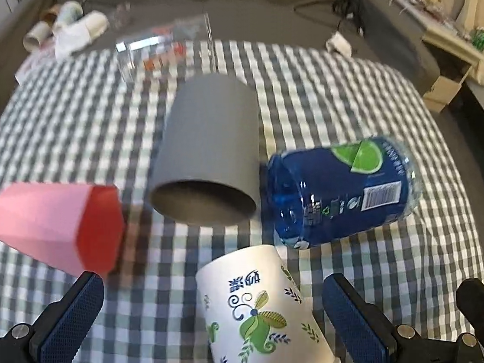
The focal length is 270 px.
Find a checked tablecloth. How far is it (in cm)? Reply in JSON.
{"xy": [352, 97], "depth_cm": 26.5}
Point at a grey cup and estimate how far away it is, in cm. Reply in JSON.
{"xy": [208, 149], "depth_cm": 15.0}
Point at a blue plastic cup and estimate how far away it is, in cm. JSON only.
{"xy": [343, 192], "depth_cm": 14.4}
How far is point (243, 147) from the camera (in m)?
0.159
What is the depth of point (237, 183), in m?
0.145
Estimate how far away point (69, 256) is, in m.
0.138
